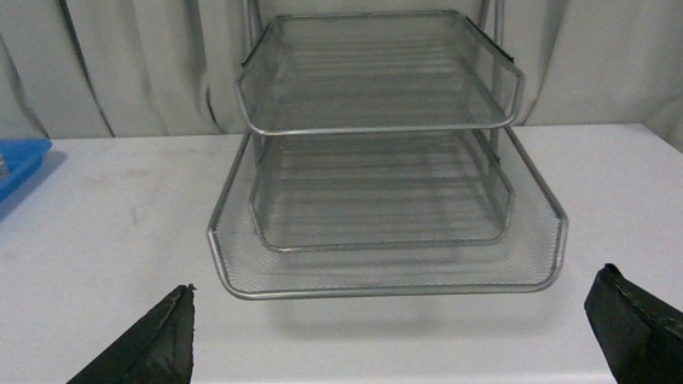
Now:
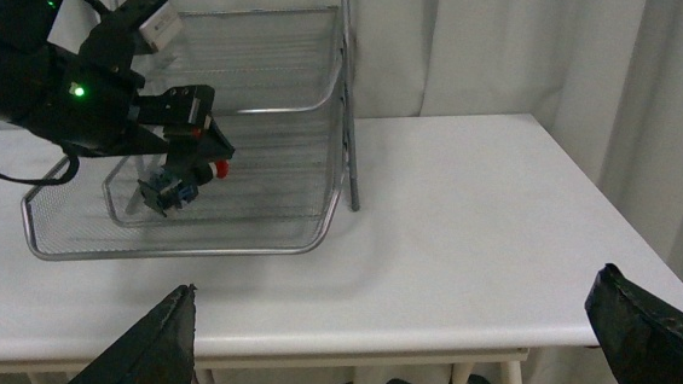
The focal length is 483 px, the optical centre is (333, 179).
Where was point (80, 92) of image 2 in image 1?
moved
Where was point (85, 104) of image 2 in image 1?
moved
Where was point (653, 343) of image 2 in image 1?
on the gripper
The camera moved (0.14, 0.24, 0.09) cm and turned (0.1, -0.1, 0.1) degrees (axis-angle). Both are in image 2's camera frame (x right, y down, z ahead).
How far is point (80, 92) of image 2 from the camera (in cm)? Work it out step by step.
Same point in image 1: it moved, so can't triangulate
Depth ≈ 29.5 cm
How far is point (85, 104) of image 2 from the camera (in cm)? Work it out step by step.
Same point in image 1: it moved, so can't triangulate
Depth ≈ 29.9 cm
